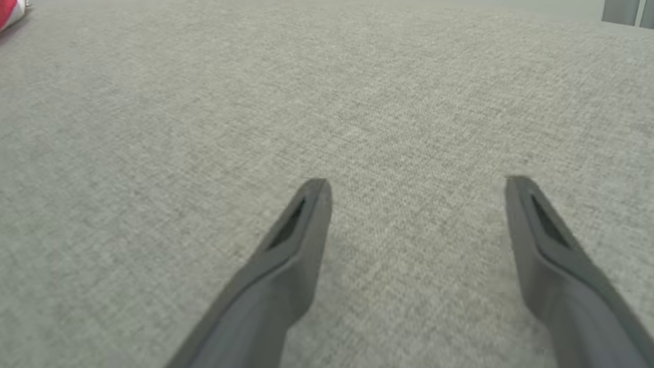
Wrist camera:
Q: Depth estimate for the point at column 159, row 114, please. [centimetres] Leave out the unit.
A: 19.4
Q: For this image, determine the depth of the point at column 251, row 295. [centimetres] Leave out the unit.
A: 8.0
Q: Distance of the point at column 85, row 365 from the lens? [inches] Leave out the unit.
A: 4.1
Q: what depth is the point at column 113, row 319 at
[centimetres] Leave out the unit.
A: 11.3
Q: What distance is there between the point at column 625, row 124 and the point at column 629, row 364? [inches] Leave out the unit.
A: 4.3
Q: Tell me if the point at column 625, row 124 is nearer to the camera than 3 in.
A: nope
